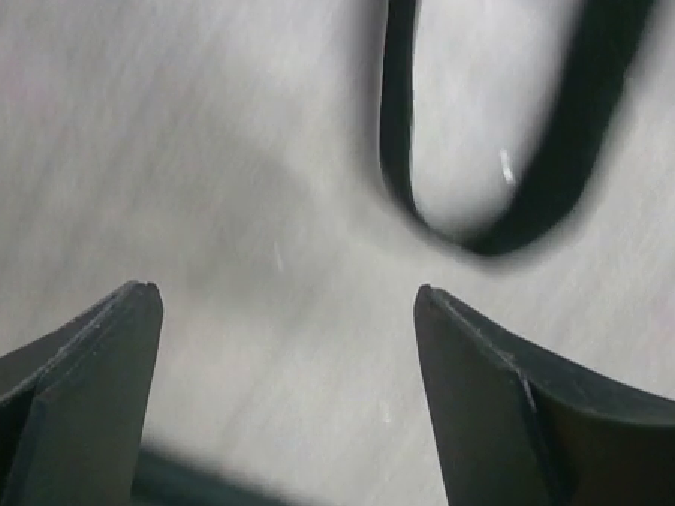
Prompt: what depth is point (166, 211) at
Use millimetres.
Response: 208

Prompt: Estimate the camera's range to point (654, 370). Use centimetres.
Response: 28.1

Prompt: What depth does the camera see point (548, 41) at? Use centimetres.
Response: 22.1

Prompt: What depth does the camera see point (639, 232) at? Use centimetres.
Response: 25.6

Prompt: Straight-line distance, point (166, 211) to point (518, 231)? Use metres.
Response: 0.139

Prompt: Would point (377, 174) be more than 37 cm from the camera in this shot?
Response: Nope.

